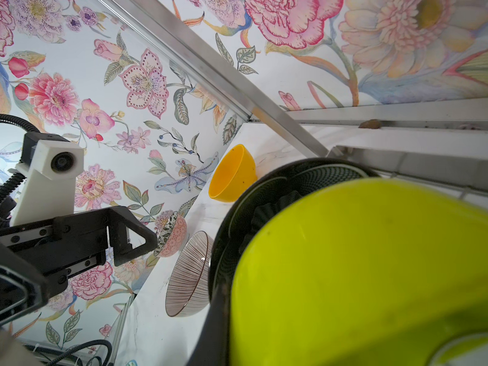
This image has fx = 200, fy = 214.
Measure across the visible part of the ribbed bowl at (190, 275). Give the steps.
Physical size ~ 11.7 cm
Edges: (186, 316), (191, 236)
Size in the image = sqrt((191 - 186)**2 + (316 - 236)**2) = 80 px
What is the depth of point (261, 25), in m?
0.295
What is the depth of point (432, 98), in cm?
21.1
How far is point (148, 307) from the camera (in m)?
0.535
